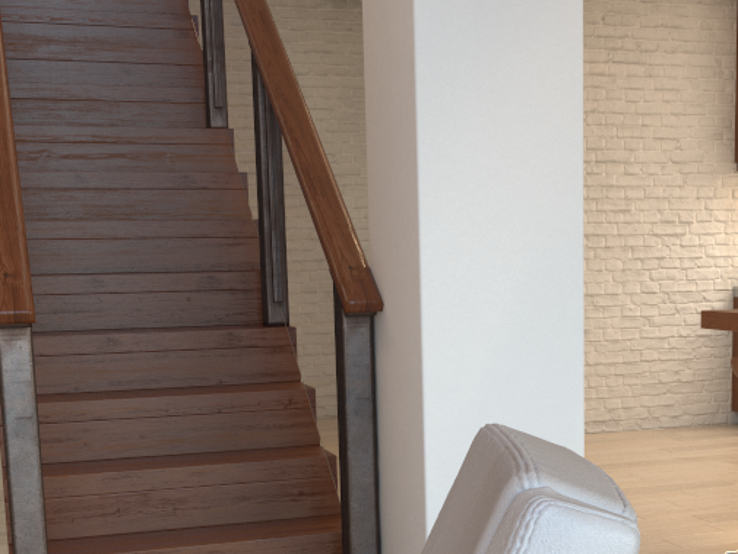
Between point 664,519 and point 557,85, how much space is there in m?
2.71

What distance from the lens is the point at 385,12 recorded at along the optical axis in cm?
340

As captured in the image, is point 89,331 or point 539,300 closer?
point 539,300

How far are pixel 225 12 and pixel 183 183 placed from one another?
0.68 m

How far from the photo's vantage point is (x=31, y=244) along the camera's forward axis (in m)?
4.73

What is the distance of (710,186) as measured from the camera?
8.24m

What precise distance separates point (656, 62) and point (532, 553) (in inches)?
298

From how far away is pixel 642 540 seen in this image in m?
5.00

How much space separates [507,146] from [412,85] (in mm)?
278

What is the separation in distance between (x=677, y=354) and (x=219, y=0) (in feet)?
13.7

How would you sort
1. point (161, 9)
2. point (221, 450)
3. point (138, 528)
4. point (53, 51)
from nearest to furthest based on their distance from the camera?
1. point (138, 528)
2. point (221, 450)
3. point (53, 51)
4. point (161, 9)

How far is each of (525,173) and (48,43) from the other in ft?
10.9

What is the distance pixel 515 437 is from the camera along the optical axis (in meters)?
1.16

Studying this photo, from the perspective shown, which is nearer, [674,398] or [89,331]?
[89,331]

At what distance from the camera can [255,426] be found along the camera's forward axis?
4185mm

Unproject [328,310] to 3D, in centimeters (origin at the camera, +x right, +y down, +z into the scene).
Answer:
(-12, 10, 384)

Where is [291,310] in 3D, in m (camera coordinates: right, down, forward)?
(-0.26, 0.12, 4.32)

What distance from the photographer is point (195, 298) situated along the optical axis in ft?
15.2

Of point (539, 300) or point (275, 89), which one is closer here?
point (539, 300)

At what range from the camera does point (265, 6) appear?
471 centimetres

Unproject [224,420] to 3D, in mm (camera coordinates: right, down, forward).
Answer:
(-467, 466, 4159)

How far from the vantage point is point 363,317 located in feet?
11.7

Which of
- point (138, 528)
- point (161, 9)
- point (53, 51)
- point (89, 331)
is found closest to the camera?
point (138, 528)
